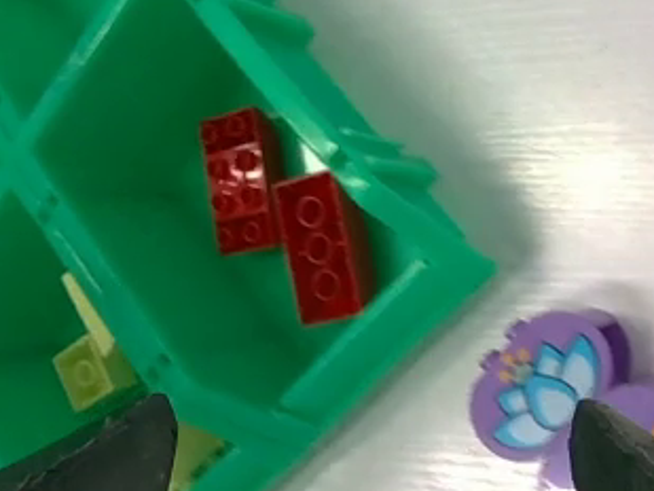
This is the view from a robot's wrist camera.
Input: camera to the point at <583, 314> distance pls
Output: 317 mm
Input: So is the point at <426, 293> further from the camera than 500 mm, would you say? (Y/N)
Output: N
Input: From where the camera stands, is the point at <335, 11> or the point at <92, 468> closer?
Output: The point at <92, 468>
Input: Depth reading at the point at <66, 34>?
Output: 465 mm
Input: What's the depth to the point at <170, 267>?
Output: 375 mm
